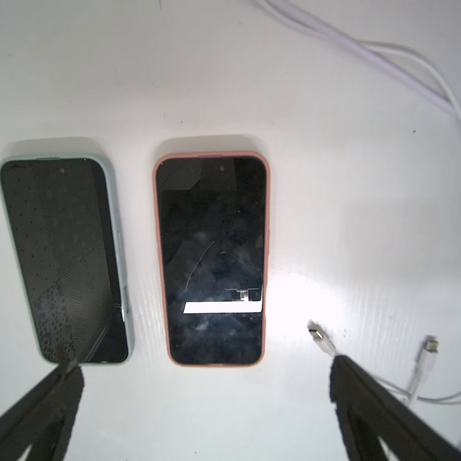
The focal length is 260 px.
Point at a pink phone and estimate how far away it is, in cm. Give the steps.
Position in the image: (211, 259)
Endpoints: (212, 152), (212, 366)
Span in the image = 366 - 152 = 214 px
Physical span: about 14.4 cm
Depth = focal length * physical span / span in the image = 260 * 14.4 / 214 = 17.5 cm
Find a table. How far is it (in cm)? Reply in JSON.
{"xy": [361, 200], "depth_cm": 15.5}
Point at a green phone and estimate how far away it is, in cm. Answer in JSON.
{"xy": [63, 259], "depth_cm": 17.9}
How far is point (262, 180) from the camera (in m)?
0.155
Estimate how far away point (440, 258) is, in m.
0.162
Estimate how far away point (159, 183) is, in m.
0.159
